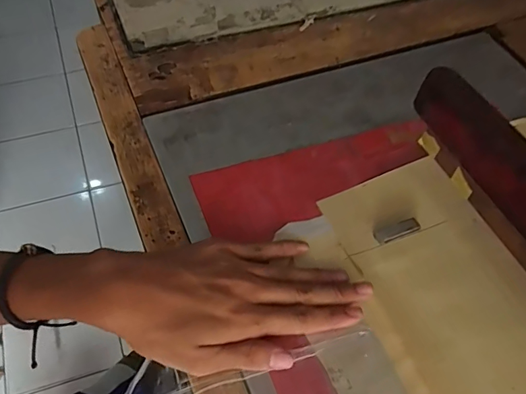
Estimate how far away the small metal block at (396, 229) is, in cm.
34.7
